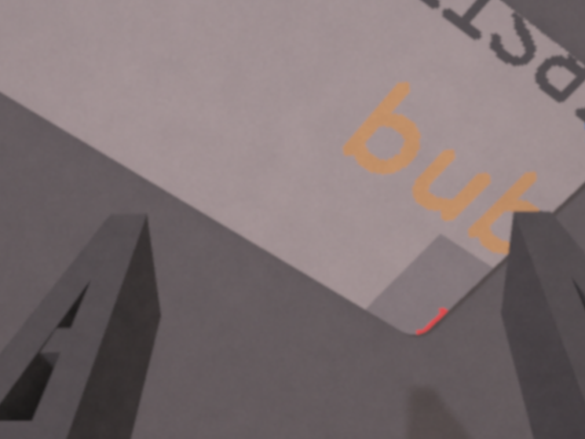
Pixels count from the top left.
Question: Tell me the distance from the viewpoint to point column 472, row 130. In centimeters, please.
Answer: I'd say 12.3 cm.

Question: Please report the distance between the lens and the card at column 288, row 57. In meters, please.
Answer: Close to 0.118 m.

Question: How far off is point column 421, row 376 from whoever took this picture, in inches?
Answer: That's 6.0 in.

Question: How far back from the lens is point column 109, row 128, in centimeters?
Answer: I'd estimate 12.6 cm.

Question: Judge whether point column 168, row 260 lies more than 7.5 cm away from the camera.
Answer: Yes

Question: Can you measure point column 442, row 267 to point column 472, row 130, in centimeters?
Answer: Roughly 2.6 cm.

